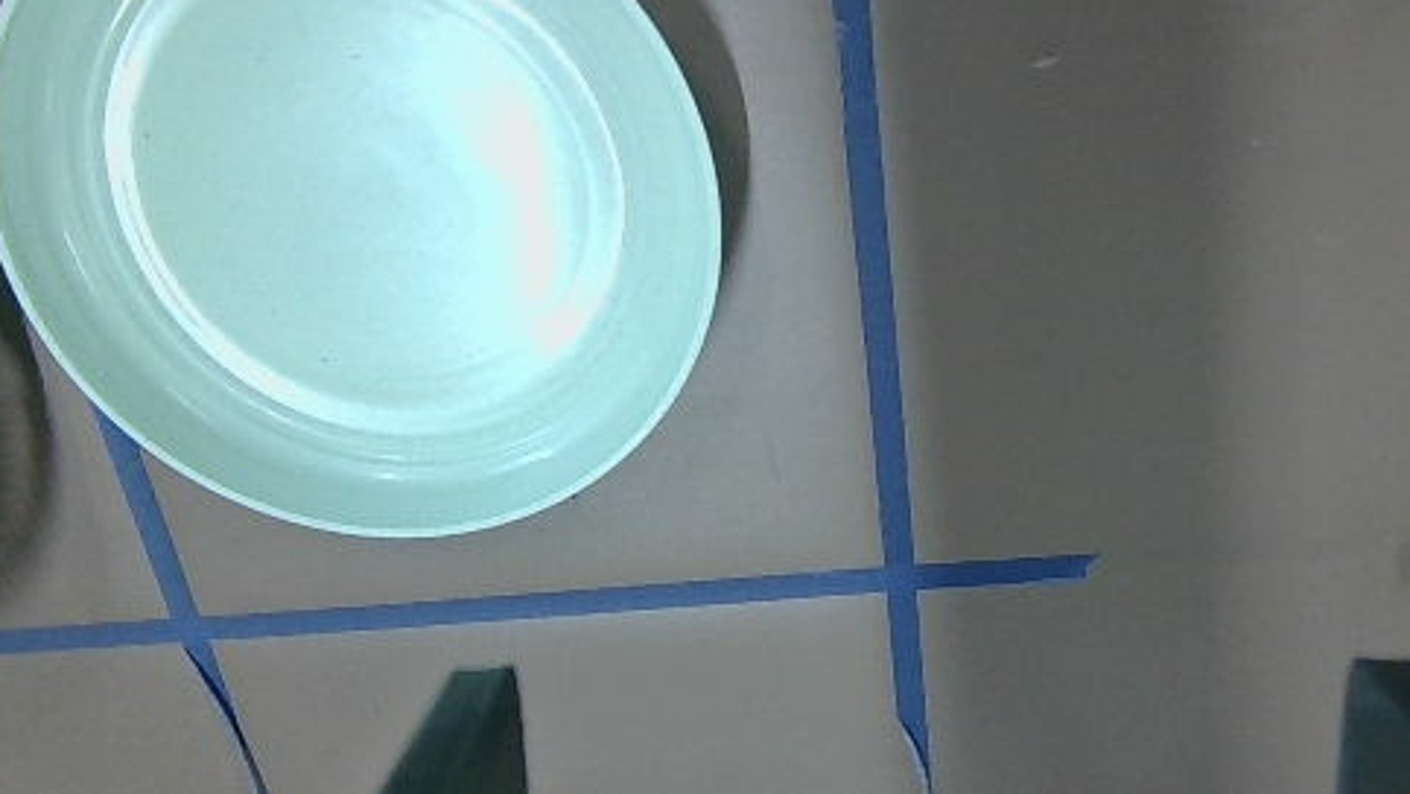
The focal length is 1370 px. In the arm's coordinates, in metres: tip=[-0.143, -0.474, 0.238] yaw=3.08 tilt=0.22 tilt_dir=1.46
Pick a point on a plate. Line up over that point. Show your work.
Plate: pixel (351, 185)
Spot straight below the gripper: (898, 146)
Error right in the picture ≈ -0.151 m
Error up in the picture ≈ -0.006 m
Picture right, in the arm's axes = (cos(yaw), sin(yaw)) = (cos(3.08), sin(3.08)) = (-0.998, 0.062)
Picture up, in the arm's axes = (-sin(yaw), cos(yaw)) = (-0.062, -0.998)
Move = error right * picture right + error up * picture up = -0.151 * (-0.998, 0.062) + (-0.006) * (-0.062, -0.998) = (0.151, -0.003) m
Goal = tip + move = (-0.143, -0.474) + (0.151, -0.003) = (0.008, -0.477) m
Distance to move = sqrt(0.151^2 + (-0.003)^2) = 0.151 m
Lined up already (within 0.02 m)? 0.151 >= 0.02, so no
